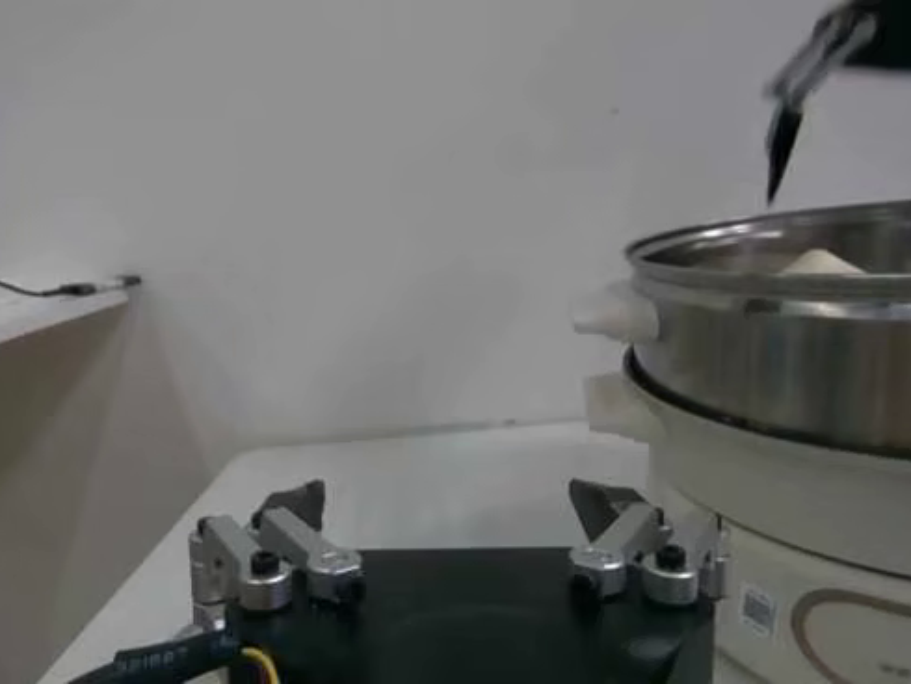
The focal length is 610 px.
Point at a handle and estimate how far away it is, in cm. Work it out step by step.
Location: (616, 315)
Edge pixels: (571, 312), (657, 312)
Size in the image = 657 - 571 = 86 px
Actual size ≈ 4.6 cm
Distance from the camera = focal length · actual size / size in the image = 610 · 4.6 / 86 = 32.6 cm
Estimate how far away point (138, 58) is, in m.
0.653
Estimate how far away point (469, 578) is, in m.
0.170
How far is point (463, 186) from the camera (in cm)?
64.6
